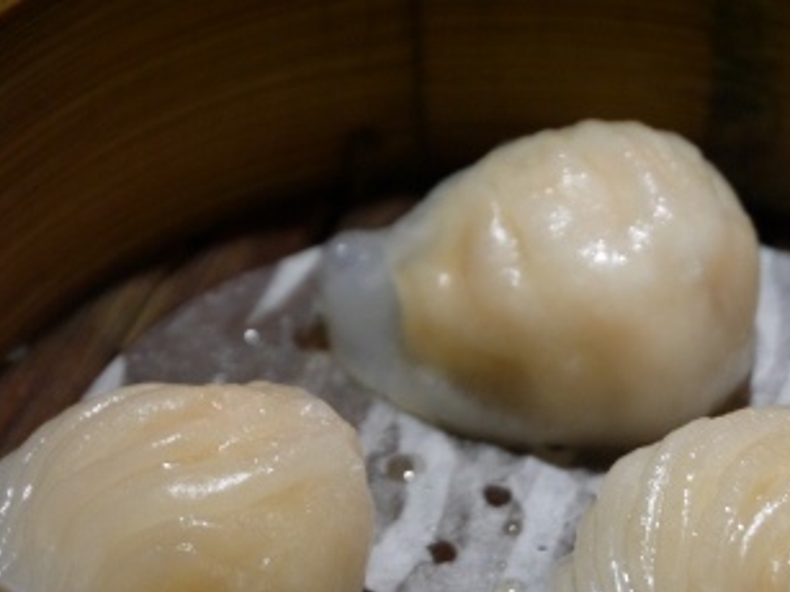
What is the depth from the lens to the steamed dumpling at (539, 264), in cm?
28.8
